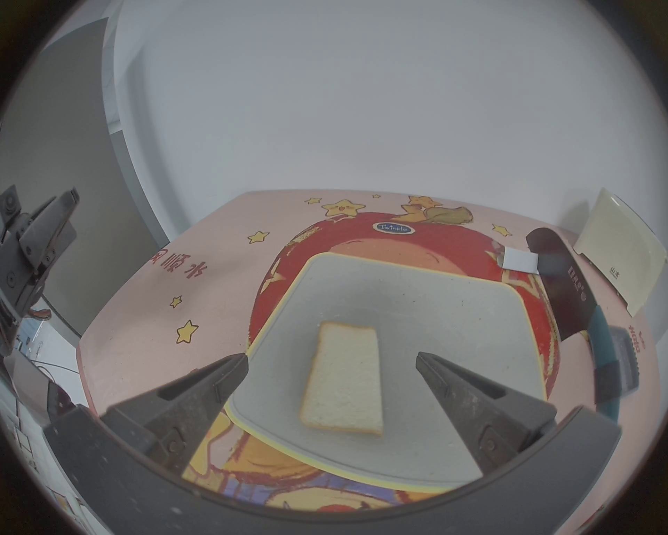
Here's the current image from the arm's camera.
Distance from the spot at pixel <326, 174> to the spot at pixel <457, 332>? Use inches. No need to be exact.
~16 inches
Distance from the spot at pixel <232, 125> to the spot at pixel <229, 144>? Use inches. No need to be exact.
~2 inches
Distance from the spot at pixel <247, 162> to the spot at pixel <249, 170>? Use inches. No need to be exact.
~1 inch
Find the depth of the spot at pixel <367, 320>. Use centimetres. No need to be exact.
Roughly 14 centimetres.
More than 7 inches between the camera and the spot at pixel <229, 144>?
Yes
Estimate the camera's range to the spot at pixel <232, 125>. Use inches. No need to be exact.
It's 14 inches away.
